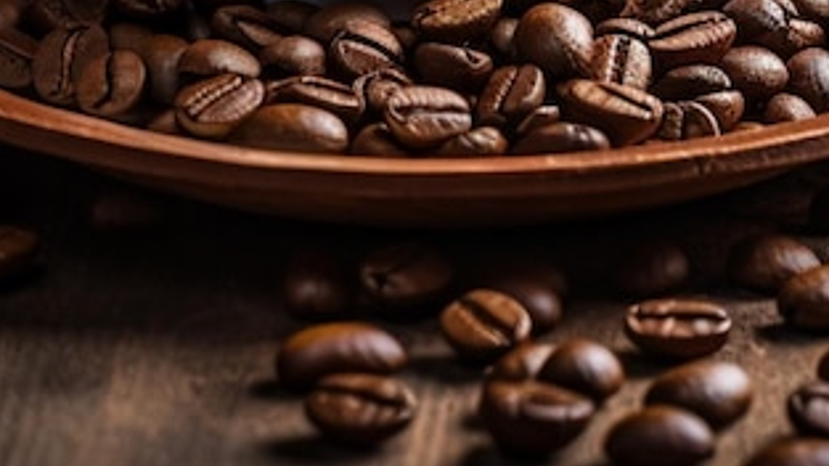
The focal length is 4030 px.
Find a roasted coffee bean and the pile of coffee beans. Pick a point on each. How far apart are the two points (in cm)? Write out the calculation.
Roasted coffee bean: at (337, 353), depth ≈ 46.0 cm
Pile of coffee beans: at (467, 46), depth ≈ 50.4 cm
Offset in the image plane ≈ 3.4 cm
Depth offset = 50.4 - 46.0 = 4.4 cm
Distance = sqrt(offset in the image plane^2 + depth offset^2) = sqrt(3.4^2 + 4.4^2) = 5.6 cm
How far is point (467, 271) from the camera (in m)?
0.483
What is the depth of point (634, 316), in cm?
46.9
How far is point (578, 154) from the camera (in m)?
0.472
